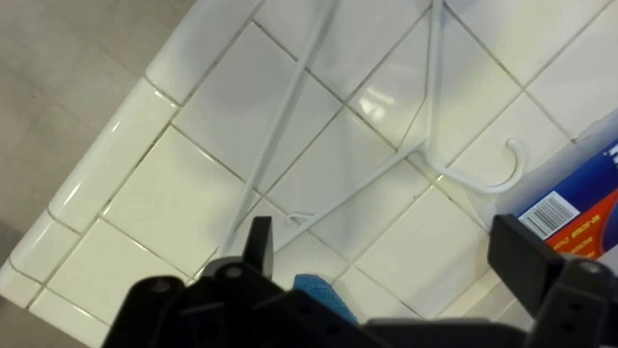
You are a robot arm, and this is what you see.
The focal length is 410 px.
Work out how far the spot at pixel 479,7 is from the camera's viewpoint. In inches, please.
Answer:
13.1 in
Is the spot at pixel 15,102 more in the foreground than the spot at pixel 581,45?
Answer:
no
Give me the range from the camera to the spot at pixel 415,55. In inches, please.
Answer:
13.5 in
How much is the distance from the spot at pixel 15,102 to the spot at pixel 202,223? In inches, please.
Answer:
44.9 in
Need depth of the spot at pixel 280,19 from the camera. In inches, please.
Answer:
13.0 in
